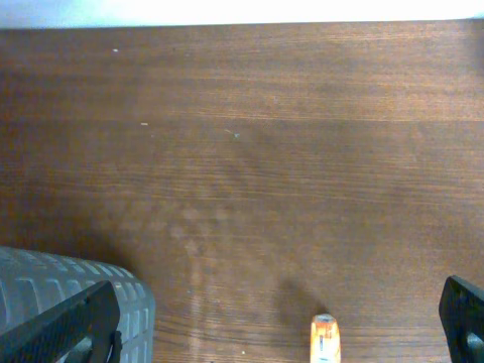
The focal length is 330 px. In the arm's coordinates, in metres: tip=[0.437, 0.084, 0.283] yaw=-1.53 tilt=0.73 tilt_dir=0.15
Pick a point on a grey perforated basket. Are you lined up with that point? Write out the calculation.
Grey perforated basket: pixel (14, 281)
Where the gripper would land if lowered vertically: (301, 279)
Gap right in the image ≈ -0.152 m
Gap up in the image ≈ 0.000 m
Image right, in the arm's axes = (cos(yaw), sin(yaw)) = (cos(-1.53), sin(-1.53)) = (0.041, -0.999)
Image up, in the arm's axes = (-sin(yaw), cos(yaw)) = (0.999, 0.041)
Move = gap right × image right + gap up × image up = -0.152 × (0.041, -0.999) + 0.000 × (0.999, 0.041) = (-0.006, 0.152) m
New position = tip + move = (0.437, 0.084) + (-0.006, 0.152) = (0.431, 0.236) m
Length of the move = √((-0.006)² + 0.152²) = 0.152 m
Lined up (within 0.02 m)? 0.152 ≥ 0.02, so no
